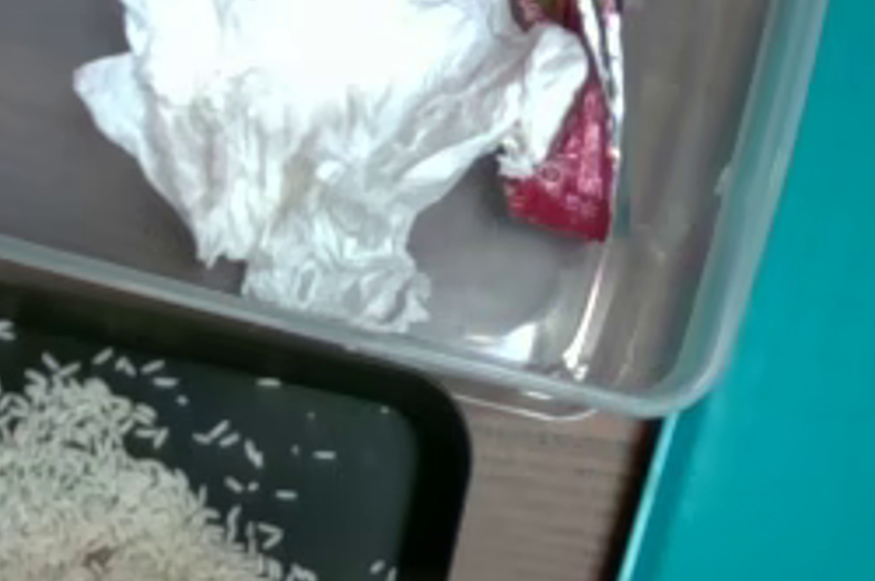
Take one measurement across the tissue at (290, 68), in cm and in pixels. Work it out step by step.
Actual span ≈ 12.4 cm
Edge pixels: (129, 27), (553, 135)
Span in pixels = √((553 − 129)² + (135 − 27)²) = 438 px
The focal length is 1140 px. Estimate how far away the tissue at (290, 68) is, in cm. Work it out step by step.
Depth = focal length × actual span / span in pixels = 1140 × 12.4 / 438 = 32.3 cm
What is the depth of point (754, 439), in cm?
38.3
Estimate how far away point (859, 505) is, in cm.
39.0
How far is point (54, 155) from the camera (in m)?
0.342
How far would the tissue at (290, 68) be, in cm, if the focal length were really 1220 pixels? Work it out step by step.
Depth = focal length × actual span / span in pixels = 1220 × 12.4 / 438 = 34.5 cm
